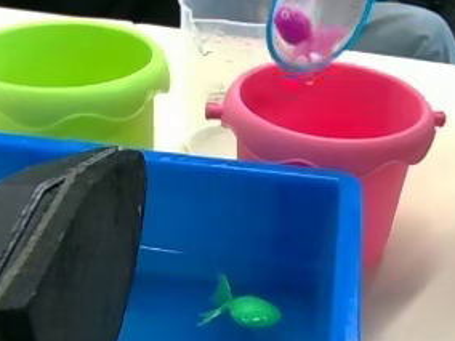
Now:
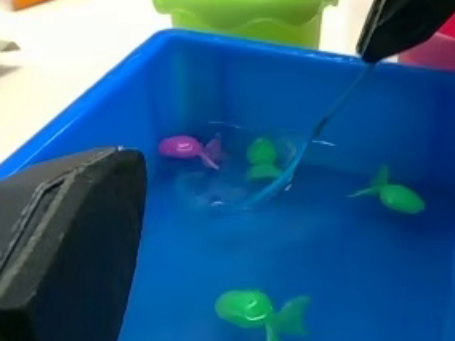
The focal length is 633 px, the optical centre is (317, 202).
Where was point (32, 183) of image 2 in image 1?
on the gripper
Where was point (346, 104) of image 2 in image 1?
[180, 207]
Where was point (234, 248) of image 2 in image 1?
out of view
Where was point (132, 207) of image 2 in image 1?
on the gripper
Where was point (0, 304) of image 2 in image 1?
on the gripper
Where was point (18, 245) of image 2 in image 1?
on the gripper
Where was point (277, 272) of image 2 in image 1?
out of view
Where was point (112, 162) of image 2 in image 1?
on the gripper
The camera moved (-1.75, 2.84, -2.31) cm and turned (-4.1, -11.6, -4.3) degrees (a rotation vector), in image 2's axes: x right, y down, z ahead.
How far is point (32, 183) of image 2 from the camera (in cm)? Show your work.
Match in image 1: it moves with the camera, so can't triangulate
Depth ≈ 7.2 cm
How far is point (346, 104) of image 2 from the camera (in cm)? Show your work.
Match in image 1: (180, 207)
Lens distortion: small
Corrected for the turn = (180, 207) rotated by (4.1, 11.6, 4.3) degrees = (312, 157)
Shift in y = 157 - 104 = 53 px
Pixels from centre = 157 - 202 = -45 px
Depth = (focal length × move down - pixels from centre × move ahead) / shift = (633 × 2.84 - (-45) × (-2.31)) / 53 = (1797.72 - 103.95) / 53 = 1693.77 / 53 = 32.0 cm
